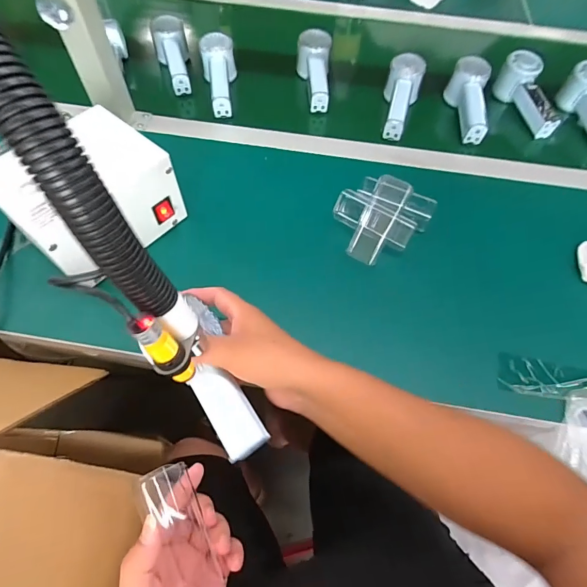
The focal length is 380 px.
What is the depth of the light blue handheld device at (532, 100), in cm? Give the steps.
Edge pixels: (503, 63), (560, 124)
Actual span ≈ 13.5 cm
Apparent span = sqrt((560 - 503)^2 + (124 - 63)^2) = 83 px
Depth = focal length * actual span / apparent span = 380 * 13.5 / 83 = 61.8 cm
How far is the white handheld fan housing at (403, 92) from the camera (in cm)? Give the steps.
Edge pixels: (411, 52), (389, 141)
Actual span ≈ 14.4 cm
Apparent span = sqrt((411 - 389)^2 + (141 - 52)^2) = 92 px
Depth = focal length * actual span / apparent span = 380 * 14.4 / 92 = 59.5 cm
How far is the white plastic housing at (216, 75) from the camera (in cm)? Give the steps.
Edge pixels: (213, 32), (226, 118)
Actual span ≈ 14.5 cm
Apparent span = sqrt((226 - 213)^2 + (118 - 32)^2) = 87 px
Depth = focal length * actual span / apparent span = 380 * 14.5 / 87 = 63.3 cm
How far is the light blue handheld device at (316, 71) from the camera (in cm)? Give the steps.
Edge pixels: (315, 28), (311, 113)
Actual span ≈ 14.2 cm
Apparent span = sqrt((315 - 311)^2 + (113 - 28)^2) = 85 px
Depth = focal length * actual span / apparent span = 380 * 14.2 / 85 = 63.5 cm
